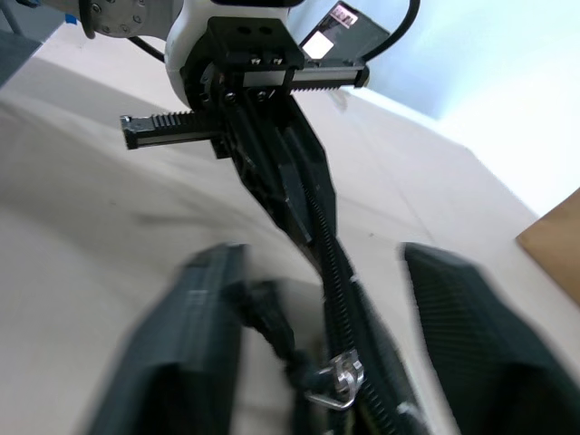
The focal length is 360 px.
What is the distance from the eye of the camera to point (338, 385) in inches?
3.30

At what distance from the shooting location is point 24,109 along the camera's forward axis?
0.776 ft

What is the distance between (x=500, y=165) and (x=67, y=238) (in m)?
0.784

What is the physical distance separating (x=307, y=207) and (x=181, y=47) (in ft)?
0.299

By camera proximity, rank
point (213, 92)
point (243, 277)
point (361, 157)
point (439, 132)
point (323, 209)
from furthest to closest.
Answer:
point (439, 132)
point (361, 157)
point (213, 92)
point (323, 209)
point (243, 277)

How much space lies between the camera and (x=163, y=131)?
0.154 metres

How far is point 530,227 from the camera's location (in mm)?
471

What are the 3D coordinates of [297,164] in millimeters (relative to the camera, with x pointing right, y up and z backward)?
(4, 21, -141)

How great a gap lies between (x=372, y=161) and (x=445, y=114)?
508mm

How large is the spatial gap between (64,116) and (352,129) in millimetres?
389

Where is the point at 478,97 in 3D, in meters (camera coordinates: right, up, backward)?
(0.432, 0.275, -0.799)

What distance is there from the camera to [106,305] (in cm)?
15.9

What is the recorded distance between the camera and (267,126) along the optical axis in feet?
0.479

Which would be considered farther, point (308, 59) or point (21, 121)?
point (21, 121)

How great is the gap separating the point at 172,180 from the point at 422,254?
19.7 centimetres

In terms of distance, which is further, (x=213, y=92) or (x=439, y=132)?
(x=439, y=132)

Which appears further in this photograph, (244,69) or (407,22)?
(407,22)

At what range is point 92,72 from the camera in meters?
0.311

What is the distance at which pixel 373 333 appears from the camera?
93 millimetres

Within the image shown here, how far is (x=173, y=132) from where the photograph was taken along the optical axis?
0.514 feet

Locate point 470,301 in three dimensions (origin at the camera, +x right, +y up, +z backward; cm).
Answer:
(3.6, -1.6, -7.0)

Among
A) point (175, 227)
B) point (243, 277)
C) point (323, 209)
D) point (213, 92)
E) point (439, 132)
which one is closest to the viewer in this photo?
point (243, 277)

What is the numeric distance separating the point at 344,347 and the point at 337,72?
0.411 feet
